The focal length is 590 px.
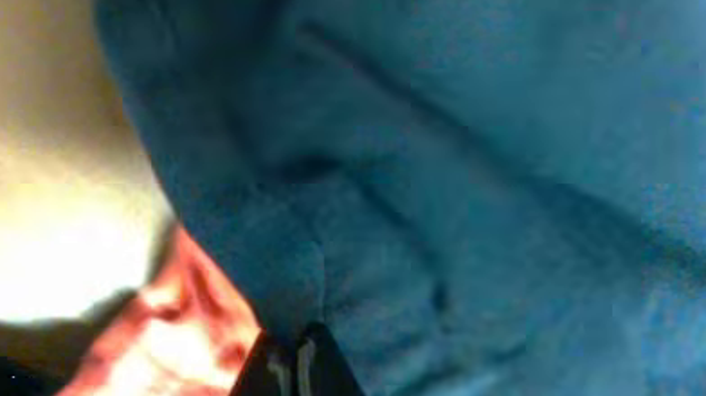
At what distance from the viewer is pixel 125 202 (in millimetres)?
157

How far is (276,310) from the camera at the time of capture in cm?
17.1

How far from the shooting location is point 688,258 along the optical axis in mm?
219

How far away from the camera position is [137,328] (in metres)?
0.16

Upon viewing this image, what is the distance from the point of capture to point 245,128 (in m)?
0.17

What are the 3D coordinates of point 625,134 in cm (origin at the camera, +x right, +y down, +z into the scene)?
(9.0, -2.2, 20.3)

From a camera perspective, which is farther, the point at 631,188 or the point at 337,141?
the point at 631,188

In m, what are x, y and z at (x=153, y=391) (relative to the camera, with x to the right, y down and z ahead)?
(-0.057, 0.055, 0.166)

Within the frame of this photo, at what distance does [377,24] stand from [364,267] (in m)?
0.07

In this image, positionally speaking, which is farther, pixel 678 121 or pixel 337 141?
pixel 678 121

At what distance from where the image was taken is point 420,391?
0.640 ft

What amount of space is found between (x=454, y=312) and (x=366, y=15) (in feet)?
0.32

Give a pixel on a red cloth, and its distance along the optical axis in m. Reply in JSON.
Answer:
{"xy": [170, 351], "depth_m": 0.165}

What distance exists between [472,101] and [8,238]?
0.461 ft

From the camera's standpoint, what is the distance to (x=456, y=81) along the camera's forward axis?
18.1cm

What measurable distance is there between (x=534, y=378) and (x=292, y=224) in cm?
10.2

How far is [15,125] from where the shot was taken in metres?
0.15

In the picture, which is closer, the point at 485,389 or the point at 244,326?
the point at 244,326
